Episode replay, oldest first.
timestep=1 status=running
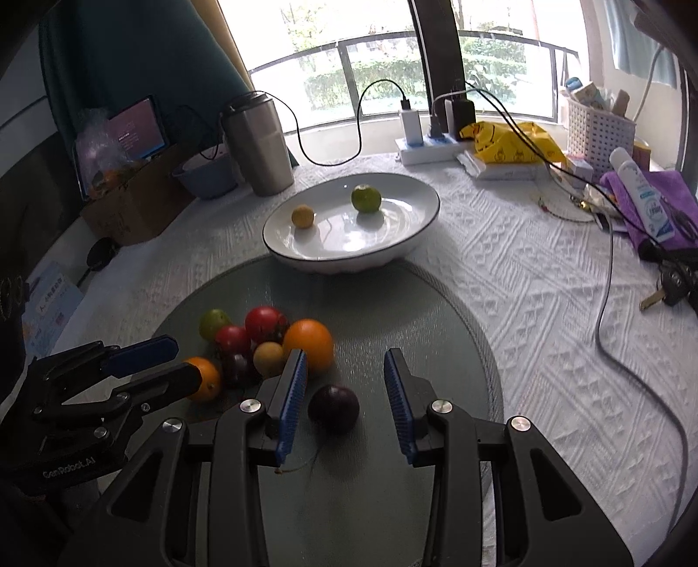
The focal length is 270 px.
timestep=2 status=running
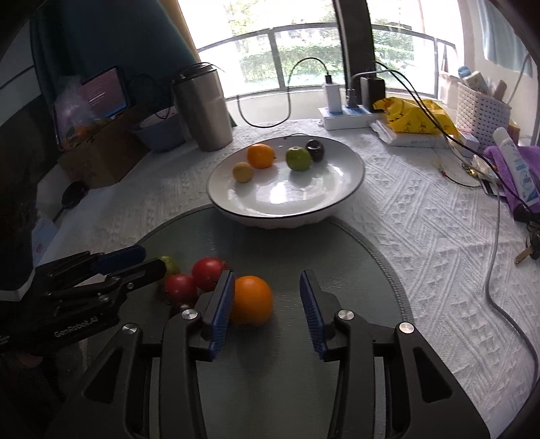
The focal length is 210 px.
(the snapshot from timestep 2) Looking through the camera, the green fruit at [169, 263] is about 169 millimetres away.
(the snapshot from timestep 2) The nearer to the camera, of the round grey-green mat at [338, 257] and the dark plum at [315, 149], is the round grey-green mat.
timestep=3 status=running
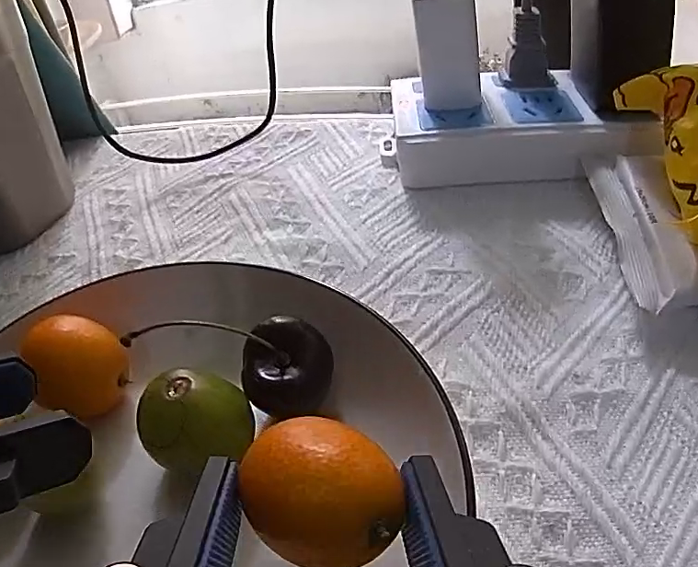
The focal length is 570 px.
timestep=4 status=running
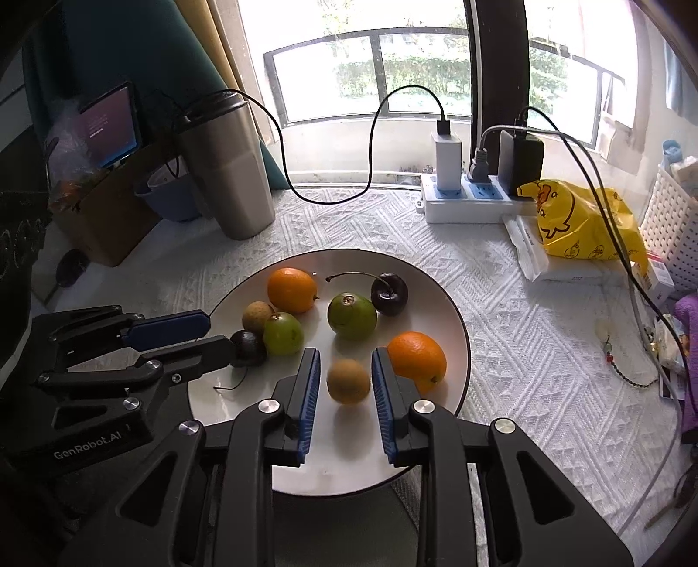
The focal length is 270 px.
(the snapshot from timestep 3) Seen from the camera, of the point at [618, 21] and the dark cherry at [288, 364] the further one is the point at [618, 21].
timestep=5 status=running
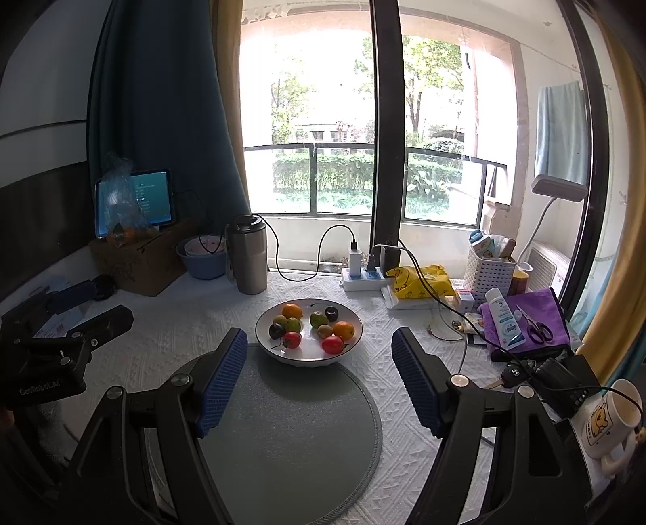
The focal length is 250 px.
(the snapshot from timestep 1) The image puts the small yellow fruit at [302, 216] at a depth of 281 millimetres.
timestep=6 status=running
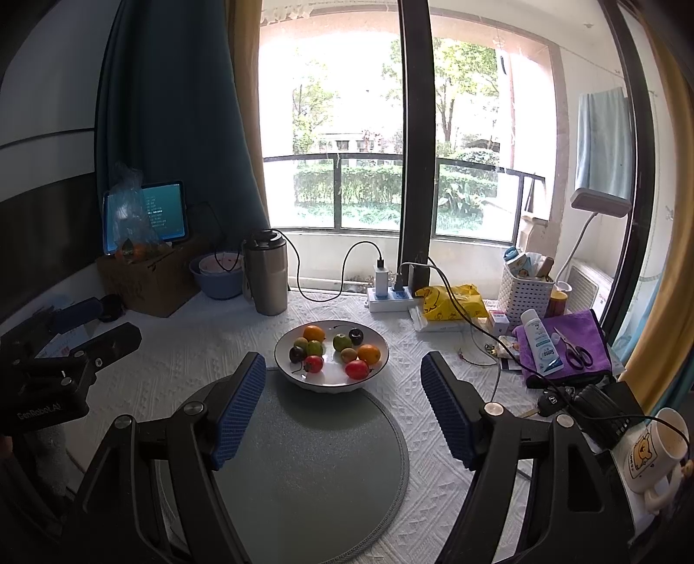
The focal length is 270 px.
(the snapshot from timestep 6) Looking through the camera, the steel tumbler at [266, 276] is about 516 millimetres away.
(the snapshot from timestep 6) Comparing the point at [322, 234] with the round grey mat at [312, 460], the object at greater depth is the point at [322, 234].
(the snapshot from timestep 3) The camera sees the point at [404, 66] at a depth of 1749 millimetres.
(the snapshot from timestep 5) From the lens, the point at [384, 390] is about 308 millimetres away.
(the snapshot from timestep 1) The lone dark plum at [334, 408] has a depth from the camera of 129 millimetres.
